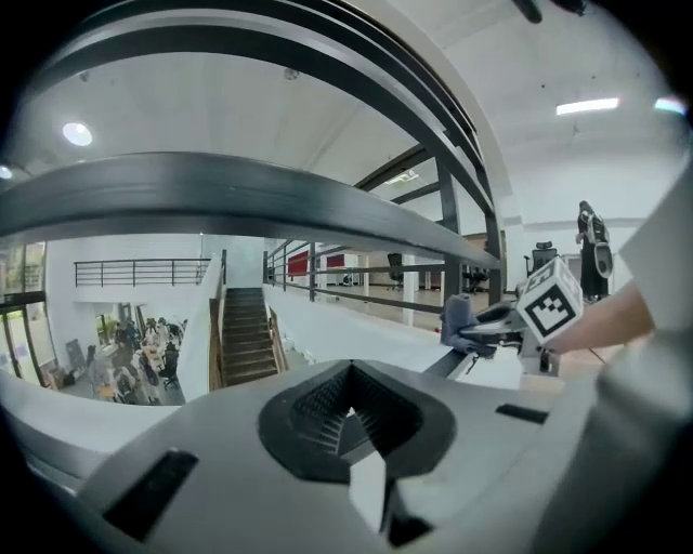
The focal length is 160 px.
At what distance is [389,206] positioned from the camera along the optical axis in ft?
0.571

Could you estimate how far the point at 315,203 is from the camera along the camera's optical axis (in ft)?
0.559

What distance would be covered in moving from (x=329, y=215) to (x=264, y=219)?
0.077 m

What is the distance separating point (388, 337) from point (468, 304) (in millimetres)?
568

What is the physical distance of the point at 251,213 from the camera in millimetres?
170

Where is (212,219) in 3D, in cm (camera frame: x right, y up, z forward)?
(-18.0, 8.0, 17.0)

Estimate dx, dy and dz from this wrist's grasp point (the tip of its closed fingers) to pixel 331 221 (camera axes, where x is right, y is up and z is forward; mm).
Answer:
(-28, 118, 62)

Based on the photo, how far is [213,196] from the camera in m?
0.166

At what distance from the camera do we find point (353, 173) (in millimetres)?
4611

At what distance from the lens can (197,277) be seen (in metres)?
4.485

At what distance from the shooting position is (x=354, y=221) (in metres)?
0.173

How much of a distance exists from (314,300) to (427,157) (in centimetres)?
152.6

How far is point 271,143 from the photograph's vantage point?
10.671 feet

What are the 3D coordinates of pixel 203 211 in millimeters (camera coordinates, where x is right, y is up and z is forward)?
(-199, 93, 167)

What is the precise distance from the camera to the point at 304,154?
382.1 cm

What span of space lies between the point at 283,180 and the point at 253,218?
5.7cm

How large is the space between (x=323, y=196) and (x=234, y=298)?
571.7cm

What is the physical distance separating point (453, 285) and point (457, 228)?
0.703 ft

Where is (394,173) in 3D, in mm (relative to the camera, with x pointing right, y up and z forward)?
(247, 601, 808)

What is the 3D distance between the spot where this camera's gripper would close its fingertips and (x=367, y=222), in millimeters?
134
